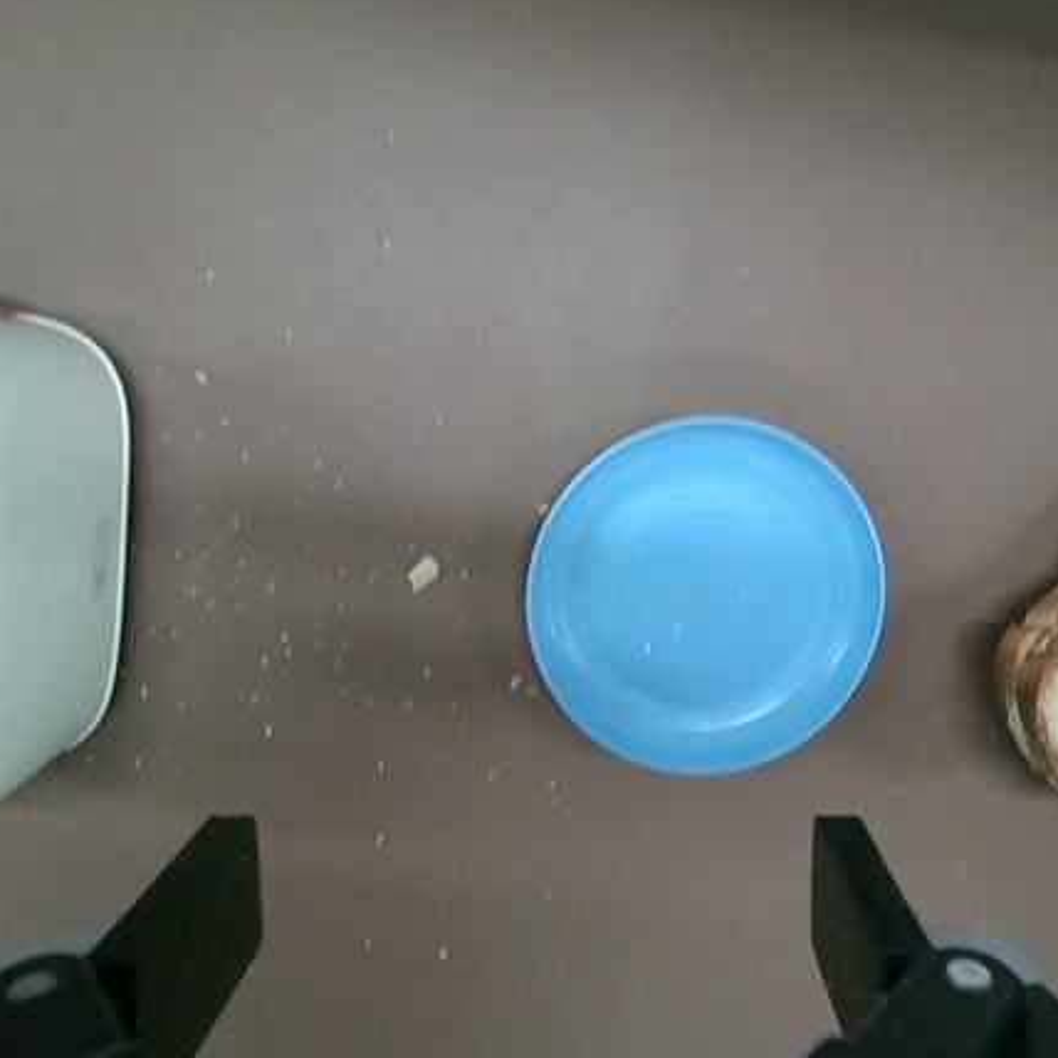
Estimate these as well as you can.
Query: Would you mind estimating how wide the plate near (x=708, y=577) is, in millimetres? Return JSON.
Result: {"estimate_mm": 198}
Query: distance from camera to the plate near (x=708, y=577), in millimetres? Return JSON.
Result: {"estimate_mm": 537}
